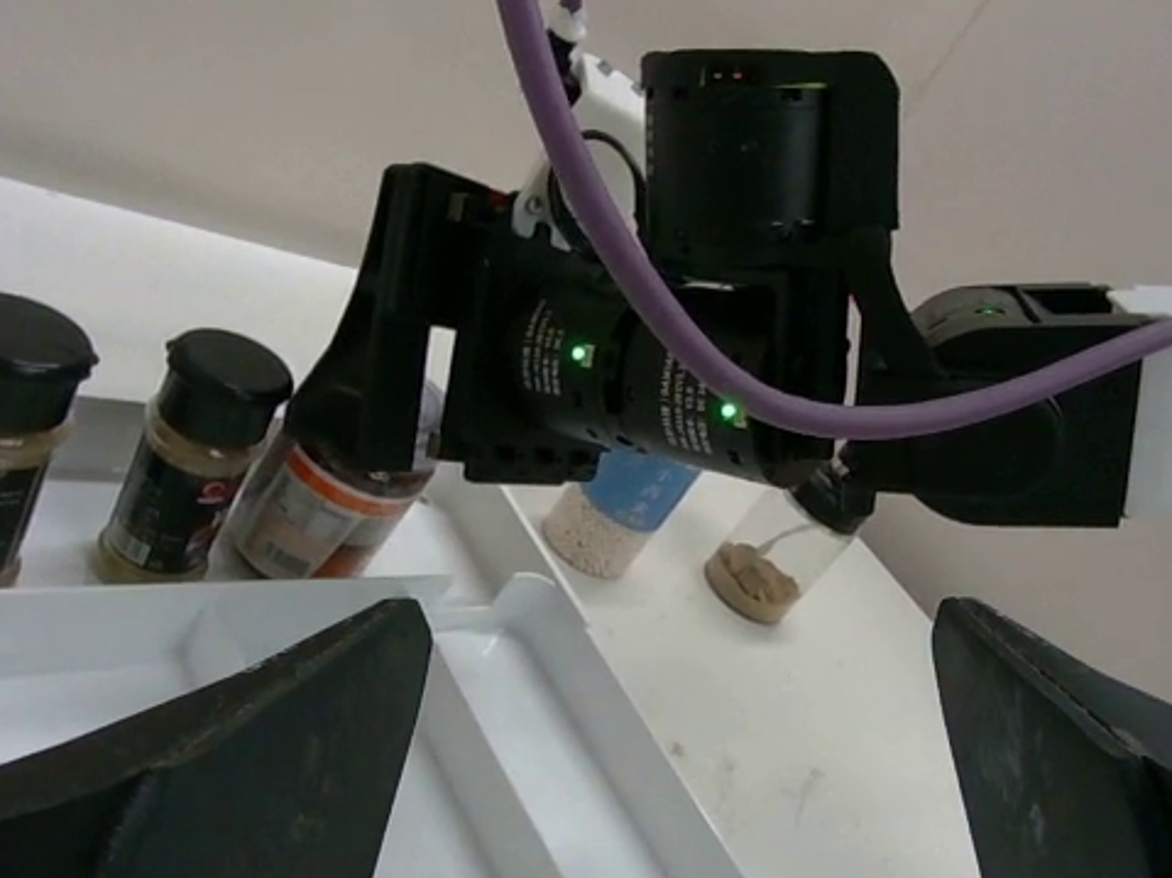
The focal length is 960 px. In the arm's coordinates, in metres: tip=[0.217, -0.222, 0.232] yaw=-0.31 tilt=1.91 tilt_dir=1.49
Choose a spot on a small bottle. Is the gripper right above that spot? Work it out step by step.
Small bottle: pixel (226, 385)
Spot straight below the gripper: below the picture
Gap right in the picture ~ -0.117 m
Gap up in the picture ~ 0.176 m
Picture right, in the arm's axes = (cos(yaw), sin(yaw)) = (cos(-0.31), sin(-0.31)) = (0.952, -0.305)
Picture up, in the arm's axes = (-sin(yaw), cos(yaw)) = (0.305, 0.952)
Move = gap right * picture right + gap up * picture up = -0.117 * (0.952, -0.305) + 0.176 * (0.305, 0.952) = (-0.058, 0.203) m
New position = tip + move = (0.217, -0.222) + (-0.058, 0.203) = (0.159, -0.019) m
Distance to move = sqrt((-0.058)**2 + 0.203**2) = 0.211 m
Lined up (within 0.02 m)? 0.211 >= 0.02, so no
